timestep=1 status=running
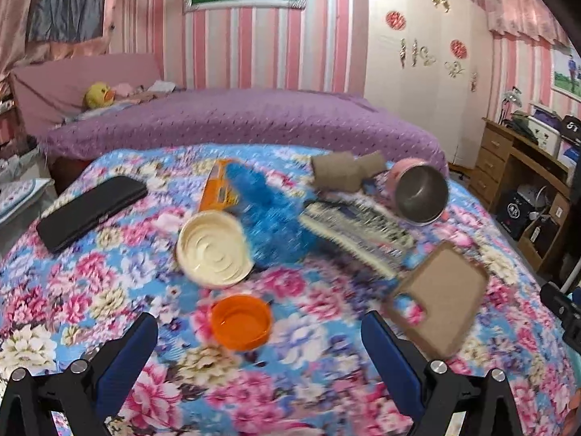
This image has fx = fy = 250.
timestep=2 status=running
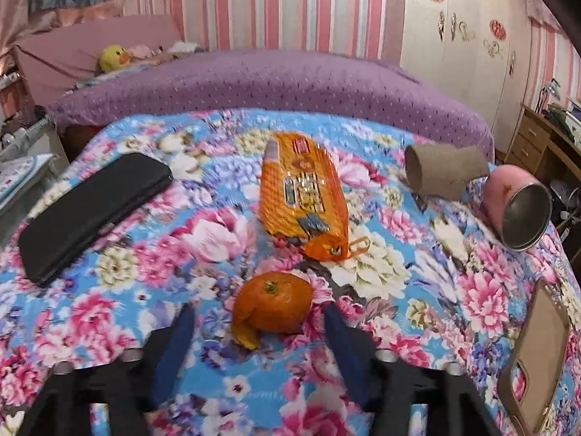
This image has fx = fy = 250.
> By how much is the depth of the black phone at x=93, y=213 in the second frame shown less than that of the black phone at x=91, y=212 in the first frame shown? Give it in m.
0.079
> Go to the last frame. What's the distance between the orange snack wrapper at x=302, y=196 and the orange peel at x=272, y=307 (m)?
0.105
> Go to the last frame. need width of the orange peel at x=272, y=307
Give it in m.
0.031
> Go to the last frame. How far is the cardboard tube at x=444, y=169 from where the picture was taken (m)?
0.166
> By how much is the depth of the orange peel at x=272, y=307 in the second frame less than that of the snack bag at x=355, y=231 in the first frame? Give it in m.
0.074
